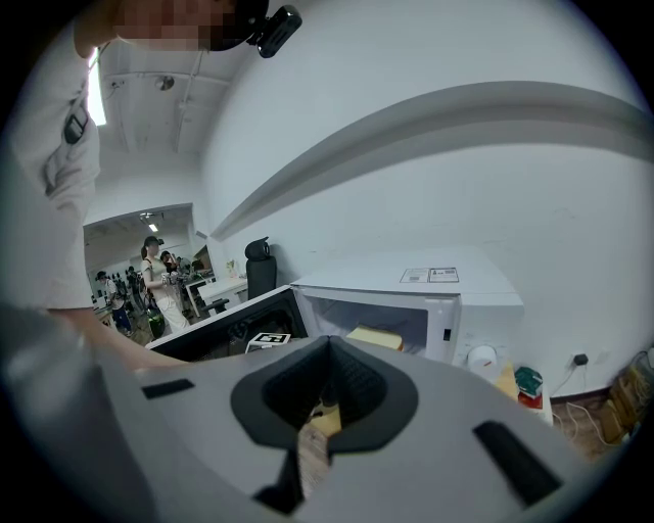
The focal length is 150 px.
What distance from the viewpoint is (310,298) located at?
390mm

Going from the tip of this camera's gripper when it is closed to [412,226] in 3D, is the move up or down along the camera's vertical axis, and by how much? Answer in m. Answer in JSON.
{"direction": "up", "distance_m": 0.206}

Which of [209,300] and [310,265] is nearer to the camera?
[310,265]

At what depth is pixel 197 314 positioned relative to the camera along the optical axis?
294.7 centimetres

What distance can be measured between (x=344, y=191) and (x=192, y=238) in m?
5.100

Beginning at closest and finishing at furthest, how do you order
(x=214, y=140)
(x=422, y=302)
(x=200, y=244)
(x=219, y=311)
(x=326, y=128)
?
(x=422, y=302), (x=326, y=128), (x=219, y=311), (x=214, y=140), (x=200, y=244)

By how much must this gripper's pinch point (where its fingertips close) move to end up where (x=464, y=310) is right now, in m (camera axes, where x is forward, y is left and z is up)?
(0.039, -0.168, -0.004)

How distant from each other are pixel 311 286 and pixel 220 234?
2735 millimetres

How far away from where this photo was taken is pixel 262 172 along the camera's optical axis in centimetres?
90.5

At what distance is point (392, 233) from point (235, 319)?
0.661 metres

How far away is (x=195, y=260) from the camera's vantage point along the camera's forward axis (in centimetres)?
364.5

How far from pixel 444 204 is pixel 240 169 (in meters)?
1.468

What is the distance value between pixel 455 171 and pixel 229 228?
245.2 centimetres

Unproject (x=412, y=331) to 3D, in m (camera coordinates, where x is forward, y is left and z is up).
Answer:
(0.365, -0.222, -0.187)

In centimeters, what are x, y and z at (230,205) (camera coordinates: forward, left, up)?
(137.8, 102.5, 58.3)

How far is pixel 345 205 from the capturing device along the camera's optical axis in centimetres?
77.5

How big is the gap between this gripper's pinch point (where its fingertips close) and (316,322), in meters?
0.328

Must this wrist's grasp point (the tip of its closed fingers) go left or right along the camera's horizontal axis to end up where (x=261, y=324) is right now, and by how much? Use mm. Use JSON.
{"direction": "left", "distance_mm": 154}

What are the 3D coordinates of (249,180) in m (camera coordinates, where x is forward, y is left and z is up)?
(1.029, 0.616, 0.633)

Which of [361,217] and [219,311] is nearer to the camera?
[361,217]

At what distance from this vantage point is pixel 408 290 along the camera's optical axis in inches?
8.47

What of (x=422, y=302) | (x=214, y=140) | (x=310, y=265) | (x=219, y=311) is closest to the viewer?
(x=422, y=302)

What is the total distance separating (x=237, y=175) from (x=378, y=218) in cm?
129.4

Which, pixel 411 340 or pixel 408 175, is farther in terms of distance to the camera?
pixel 408 175

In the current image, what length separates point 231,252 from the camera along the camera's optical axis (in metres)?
2.127

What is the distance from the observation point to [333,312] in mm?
508

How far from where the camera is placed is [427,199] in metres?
0.533
